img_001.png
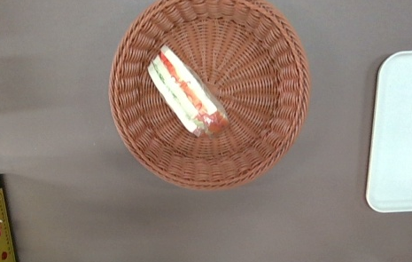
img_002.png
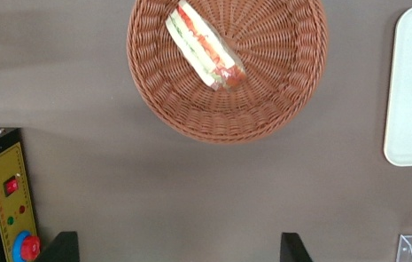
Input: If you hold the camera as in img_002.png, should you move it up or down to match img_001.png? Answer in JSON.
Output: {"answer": "up"}
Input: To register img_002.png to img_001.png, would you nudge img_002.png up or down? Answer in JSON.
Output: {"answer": "down"}
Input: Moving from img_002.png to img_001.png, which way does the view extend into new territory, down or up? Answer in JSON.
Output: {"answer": "up"}
